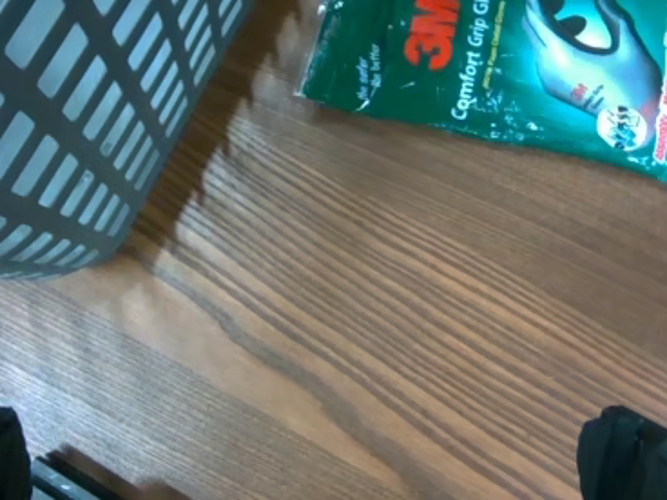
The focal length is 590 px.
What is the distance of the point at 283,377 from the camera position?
0.37 m

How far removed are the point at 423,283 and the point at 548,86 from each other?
150mm

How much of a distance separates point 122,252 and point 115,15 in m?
0.19

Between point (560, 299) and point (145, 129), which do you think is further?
point (560, 299)

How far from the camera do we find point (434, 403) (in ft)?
1.19

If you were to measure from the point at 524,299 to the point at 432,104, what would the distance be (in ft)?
0.45

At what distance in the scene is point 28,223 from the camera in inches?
9.18

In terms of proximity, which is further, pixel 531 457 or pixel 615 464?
pixel 531 457

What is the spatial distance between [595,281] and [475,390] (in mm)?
103

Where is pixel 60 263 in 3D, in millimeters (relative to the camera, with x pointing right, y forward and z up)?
(-144, 304, -7)

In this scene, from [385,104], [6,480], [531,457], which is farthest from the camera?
[385,104]

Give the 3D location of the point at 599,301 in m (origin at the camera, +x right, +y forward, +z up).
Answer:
(0.166, 0.375, -0.032)

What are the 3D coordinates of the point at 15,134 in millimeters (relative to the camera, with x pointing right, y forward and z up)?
(-108, 194, 39)

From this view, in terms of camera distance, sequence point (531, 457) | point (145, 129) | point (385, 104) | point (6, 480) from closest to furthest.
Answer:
point (6, 480) → point (145, 129) → point (531, 457) → point (385, 104)

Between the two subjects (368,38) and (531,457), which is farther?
(368,38)

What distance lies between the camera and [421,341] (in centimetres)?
37.0

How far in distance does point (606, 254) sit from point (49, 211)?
0.33m

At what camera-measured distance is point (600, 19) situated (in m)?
0.39

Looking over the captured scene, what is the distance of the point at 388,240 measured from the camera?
1.254ft

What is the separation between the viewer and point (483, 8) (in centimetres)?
39.3

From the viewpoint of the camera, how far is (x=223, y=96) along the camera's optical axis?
40.0 cm

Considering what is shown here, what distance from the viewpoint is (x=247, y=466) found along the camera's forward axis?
357 mm

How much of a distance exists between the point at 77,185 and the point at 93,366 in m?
0.15
